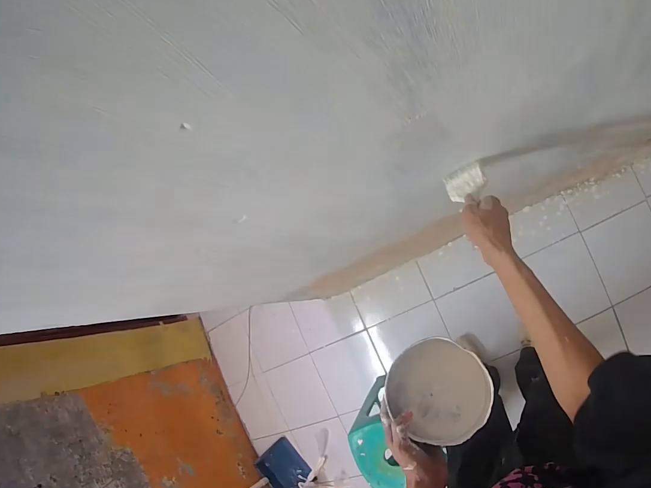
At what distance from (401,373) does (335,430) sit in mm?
1124

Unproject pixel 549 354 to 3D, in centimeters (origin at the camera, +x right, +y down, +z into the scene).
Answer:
(26.2, 13.3, 36.6)

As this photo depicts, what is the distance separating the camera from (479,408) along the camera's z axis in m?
0.461

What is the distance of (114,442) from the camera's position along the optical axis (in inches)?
41.44

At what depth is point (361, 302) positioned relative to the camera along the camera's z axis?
1.432 meters

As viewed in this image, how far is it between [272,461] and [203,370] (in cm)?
53.9

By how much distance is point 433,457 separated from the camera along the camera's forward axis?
0.415 meters

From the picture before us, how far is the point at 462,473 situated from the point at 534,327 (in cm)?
38.5

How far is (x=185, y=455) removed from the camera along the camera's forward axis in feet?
4.227

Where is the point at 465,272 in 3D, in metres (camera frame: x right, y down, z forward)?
(0.487, 0.098, 1.220)

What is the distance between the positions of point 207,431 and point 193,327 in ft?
1.612

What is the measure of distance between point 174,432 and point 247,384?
17.01 inches

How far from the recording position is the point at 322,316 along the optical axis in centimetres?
149.3

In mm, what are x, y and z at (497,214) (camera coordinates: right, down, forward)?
(236, -43, 472)

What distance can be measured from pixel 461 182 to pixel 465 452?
0.525 metres

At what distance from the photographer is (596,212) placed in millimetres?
1000

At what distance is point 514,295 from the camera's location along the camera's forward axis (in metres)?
0.415

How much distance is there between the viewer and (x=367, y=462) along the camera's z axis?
0.915 meters
